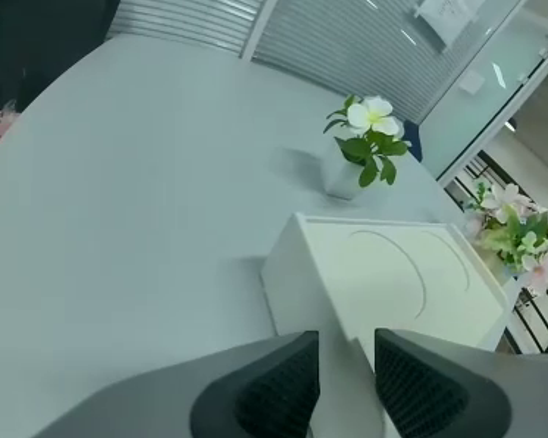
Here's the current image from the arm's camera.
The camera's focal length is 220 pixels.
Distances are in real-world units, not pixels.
1. What is the direct line distance between the point at (246,288) and the point at (491,316)?
approx. 250 mm
2. Which is farther out, the point at (247,38) or the point at (246,288)?
the point at (247,38)
3. Seen from the camera, which is farther off, the point at (491,316) or the point at (404,400)?
the point at (491,316)
4. Is the point at (476,103) at less than 800 mm from the camera?
no
